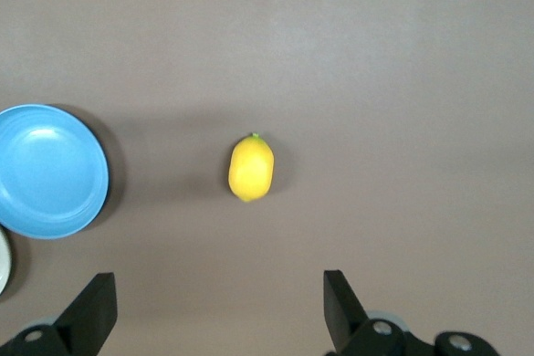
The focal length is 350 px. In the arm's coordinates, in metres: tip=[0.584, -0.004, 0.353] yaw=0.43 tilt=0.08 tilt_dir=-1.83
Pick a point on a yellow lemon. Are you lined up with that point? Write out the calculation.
Yellow lemon: pixel (251, 168)
Going straight down, the gripper lands at: (244, 153)
Offset right in the image: about 0.009 m
Offset up in the image: about -0.017 m
Image right, in the arm's axes = (cos(yaw), sin(yaw)) = (cos(0.43), sin(0.43)) = (0.909, 0.417)
Image up, in the arm's axes = (-sin(yaw), cos(yaw)) = (-0.417, 0.909)
Move = offset right * image right + offset up * image up = 0.009 * (0.909, 0.417) + (-0.017) * (-0.417, 0.909) = (0.015, -0.012) m
New position = tip + move = (0.584, -0.004) + (0.015, -0.012) = (0.599, -0.016) m
Distance to move = sqrt(0.015^2 + (-0.012)^2) = 0.019 m
Lined up (within 0.02 m)? 0.019 < 0.02, so yes
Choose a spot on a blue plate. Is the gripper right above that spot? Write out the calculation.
Blue plate: pixel (40, 172)
Going straight down, the gripper lands at: (244, 153)
Offset right in the image: about -0.299 m
Offset up in the image: about -0.036 m
Image right, in the arm's axes = (cos(yaw), sin(yaw)) = (cos(0.43), sin(0.43)) = (0.909, 0.417)
Image up, in the arm's axes = (-sin(yaw), cos(yaw)) = (-0.417, 0.909)
Move = offset right * image right + offset up * image up = -0.299 * (0.909, 0.417) + (-0.036) * (-0.417, 0.909) = (-0.257, -0.157) m
New position = tip + move = (0.584, -0.004) + (-0.257, -0.157) = (0.327, -0.161) m
Distance to move = sqrt((-0.257)^2 + (-0.157)^2) = 0.301 m
Lined up (within 0.02 m)? 0.301 >= 0.02, so no
